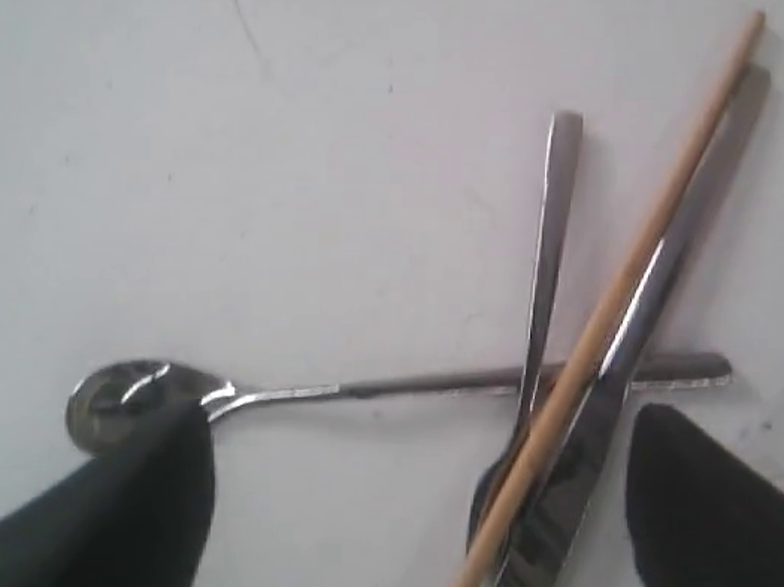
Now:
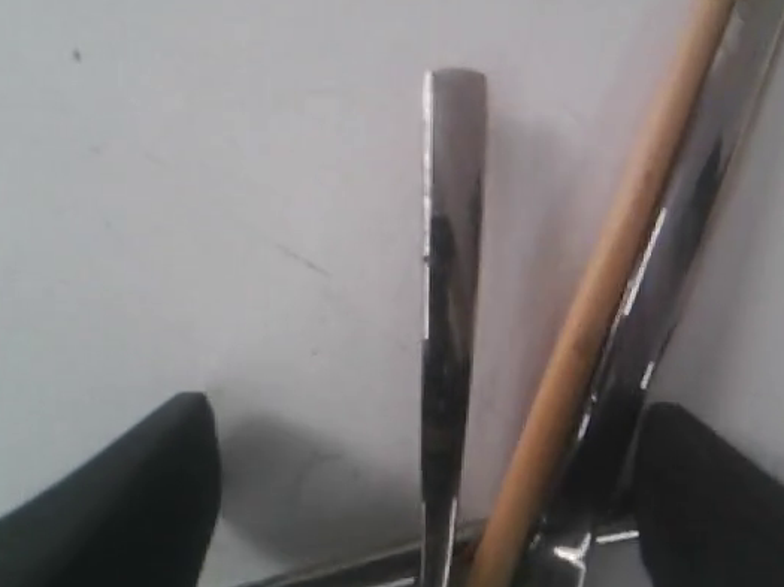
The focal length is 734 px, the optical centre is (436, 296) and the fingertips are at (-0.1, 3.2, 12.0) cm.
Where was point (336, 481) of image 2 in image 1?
[480, 328]
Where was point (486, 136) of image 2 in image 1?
[579, 147]
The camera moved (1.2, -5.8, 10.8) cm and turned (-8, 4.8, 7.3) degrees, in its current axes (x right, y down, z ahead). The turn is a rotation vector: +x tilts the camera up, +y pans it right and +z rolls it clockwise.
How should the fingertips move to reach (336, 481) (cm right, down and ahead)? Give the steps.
Same point in image 1: (480, 328)
Lens distortion: small
Without the rotation = (480, 328) rotated by (8, -4.8, -7.3) degrees = (416, 224)
Parallax in y = 224 - 481 = -257 px
Pixels from centre = 224 - 296 = -72 px
Depth = (focal length * move down - pixels from centre * move ahead) / parallax = (734 * (-5.8) - (-72) * 10.8) / (-257) = (-4257.2 - (-777.6)) / (-257) = -3479.6 / (-257) = 13.5 cm
Right of the camera = (x - centre x) * depth / focal length = (336 - 436) * 13.5 / 734 = -1.8 cm
Down from the camera = (y - centre y) * depth / focal length = (481 - 296) * 13.5 / 734 = 3.4 cm
Offset = (right, down, depth) - fingertips = (-1.8, 3.4, 13.5) - (-0.1, 3.2, 12.0) = (-1.7, 0.2, 1.5) cm
Is that point where the fingertips would close? maybe
